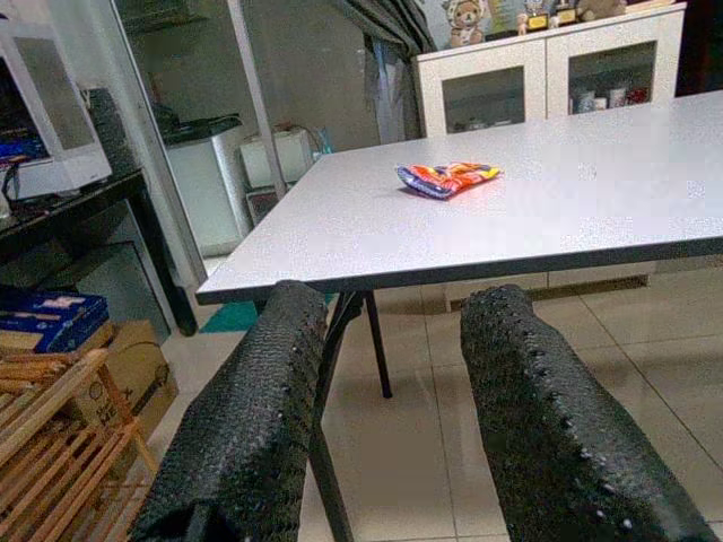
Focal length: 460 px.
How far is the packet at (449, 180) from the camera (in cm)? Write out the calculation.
Physical size ≈ 13.0 cm
Endpoints: (403, 183), (494, 179)
Apparent size = √((494 - 403)² + (183 - 179)²) = 91 px
Depth = focal length · physical size / apparent size = 460 · 13.0 / 91 = 65.7 cm
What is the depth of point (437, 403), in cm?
119.0
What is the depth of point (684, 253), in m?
0.404
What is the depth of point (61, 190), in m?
1.186
